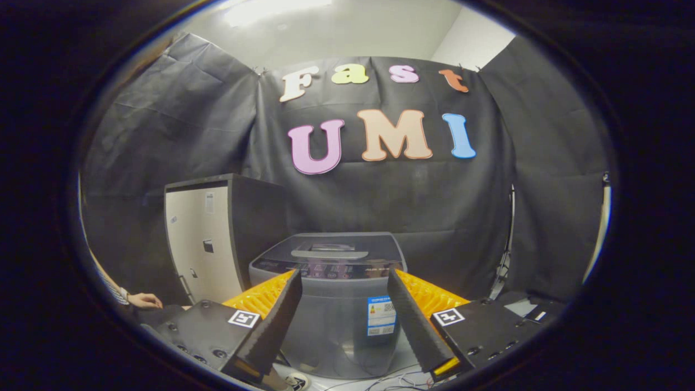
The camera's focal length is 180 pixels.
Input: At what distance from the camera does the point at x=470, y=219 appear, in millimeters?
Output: ~670 millimeters.
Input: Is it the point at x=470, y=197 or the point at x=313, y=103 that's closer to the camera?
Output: The point at x=470, y=197.
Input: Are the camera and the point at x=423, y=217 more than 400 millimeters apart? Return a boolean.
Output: True
